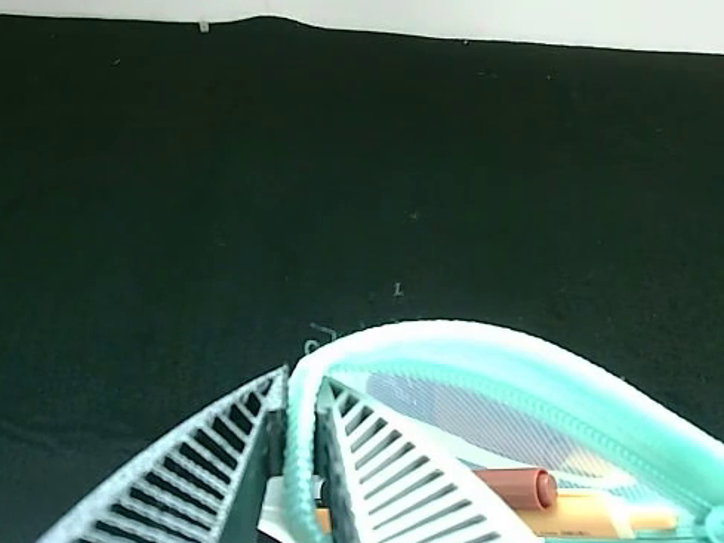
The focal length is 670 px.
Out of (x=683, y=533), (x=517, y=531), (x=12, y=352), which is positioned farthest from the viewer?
(x=12, y=352)

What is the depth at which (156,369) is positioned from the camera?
1.012 ft

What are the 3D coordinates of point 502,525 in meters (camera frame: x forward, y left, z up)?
(0.091, -0.019, -0.035)

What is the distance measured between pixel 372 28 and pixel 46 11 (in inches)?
7.70

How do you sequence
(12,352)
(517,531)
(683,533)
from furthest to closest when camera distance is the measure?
1. (12,352)
2. (683,533)
3. (517,531)

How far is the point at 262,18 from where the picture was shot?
399 millimetres

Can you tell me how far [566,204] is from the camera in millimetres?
345

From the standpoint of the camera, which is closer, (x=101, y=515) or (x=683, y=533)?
(x=101, y=515)

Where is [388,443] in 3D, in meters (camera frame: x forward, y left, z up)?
(0.113, -0.005, -0.029)

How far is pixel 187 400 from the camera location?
30.4 cm

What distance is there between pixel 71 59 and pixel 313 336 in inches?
8.70

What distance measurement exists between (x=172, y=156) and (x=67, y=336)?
11.0 centimetres

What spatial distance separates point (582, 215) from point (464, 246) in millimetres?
63

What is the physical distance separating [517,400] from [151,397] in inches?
7.99

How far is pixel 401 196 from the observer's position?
1.145ft

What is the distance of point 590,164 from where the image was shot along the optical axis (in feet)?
1.163

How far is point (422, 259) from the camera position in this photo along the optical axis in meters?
0.333

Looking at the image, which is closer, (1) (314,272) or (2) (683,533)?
(2) (683,533)

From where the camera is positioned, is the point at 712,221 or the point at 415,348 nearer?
the point at 415,348

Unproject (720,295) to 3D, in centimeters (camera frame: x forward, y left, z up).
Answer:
(31.8, -16.9, -1.1)

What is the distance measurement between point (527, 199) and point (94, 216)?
0.731 feet

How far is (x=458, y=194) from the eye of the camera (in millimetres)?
349

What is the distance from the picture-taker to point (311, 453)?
0.420ft
